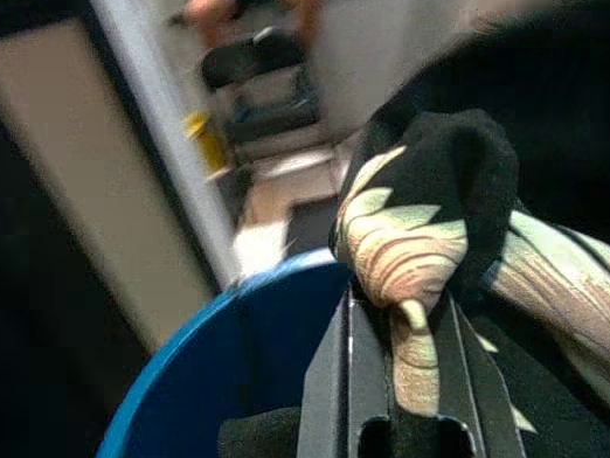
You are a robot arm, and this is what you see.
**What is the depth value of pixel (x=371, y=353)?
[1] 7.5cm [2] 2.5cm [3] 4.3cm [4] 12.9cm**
[1]

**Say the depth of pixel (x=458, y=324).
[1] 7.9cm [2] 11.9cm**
[1]

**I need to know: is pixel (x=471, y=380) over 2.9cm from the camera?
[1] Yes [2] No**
[1]

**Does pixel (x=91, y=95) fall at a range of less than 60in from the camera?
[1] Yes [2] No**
[1]

